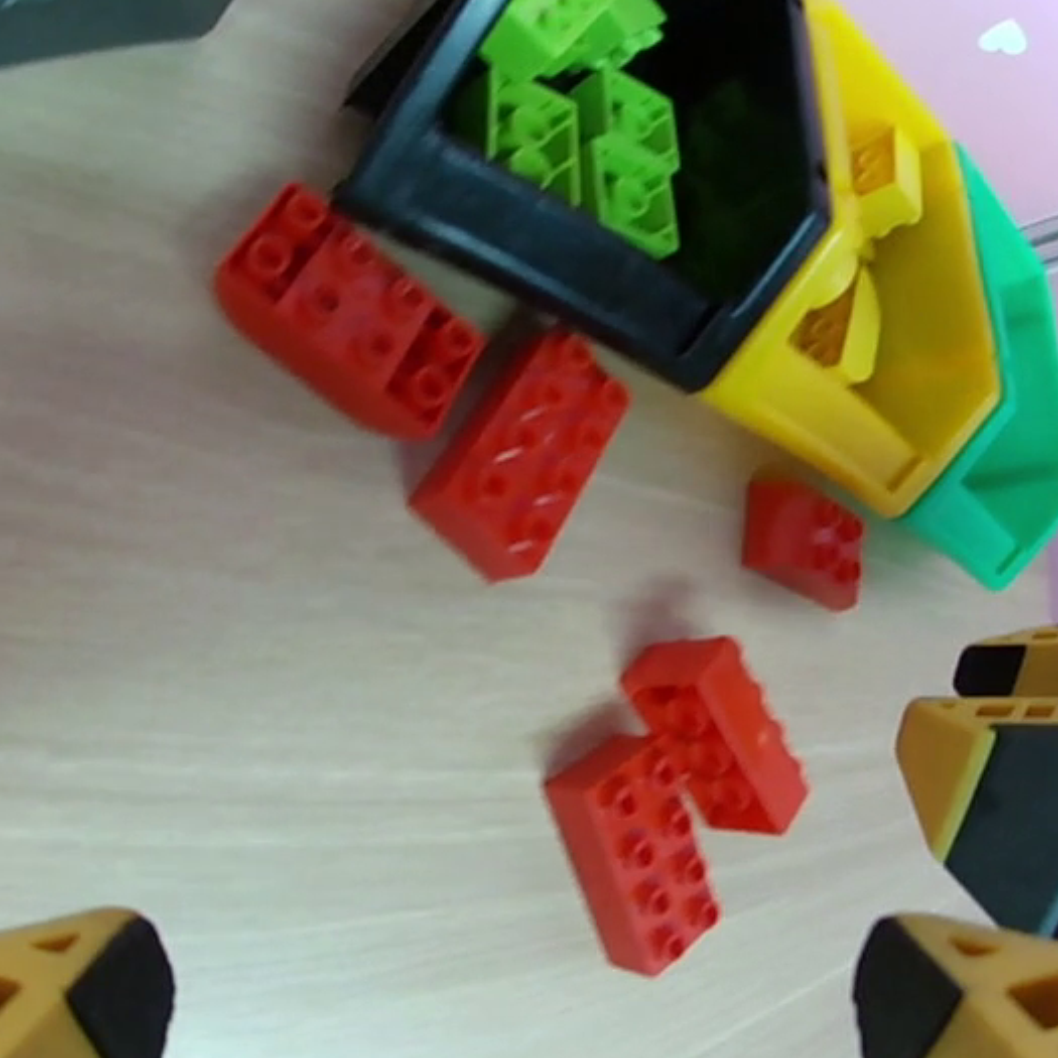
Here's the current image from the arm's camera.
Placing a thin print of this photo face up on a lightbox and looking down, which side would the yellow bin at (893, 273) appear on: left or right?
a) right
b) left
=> a) right
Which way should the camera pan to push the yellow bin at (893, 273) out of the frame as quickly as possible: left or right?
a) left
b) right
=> a) left
